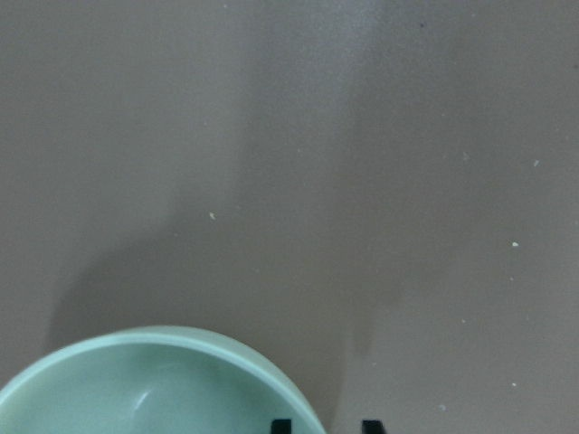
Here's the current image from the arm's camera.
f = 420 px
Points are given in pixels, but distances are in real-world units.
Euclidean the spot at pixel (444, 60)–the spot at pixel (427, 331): 122 millimetres
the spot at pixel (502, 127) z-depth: 185 millimetres
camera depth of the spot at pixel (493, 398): 192 millimetres
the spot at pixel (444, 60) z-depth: 184 millimetres
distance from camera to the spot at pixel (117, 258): 191 millimetres
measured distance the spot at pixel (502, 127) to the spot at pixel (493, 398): 123 millimetres
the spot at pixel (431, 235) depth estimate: 188 millimetres
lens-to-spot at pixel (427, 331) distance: 191 millimetres
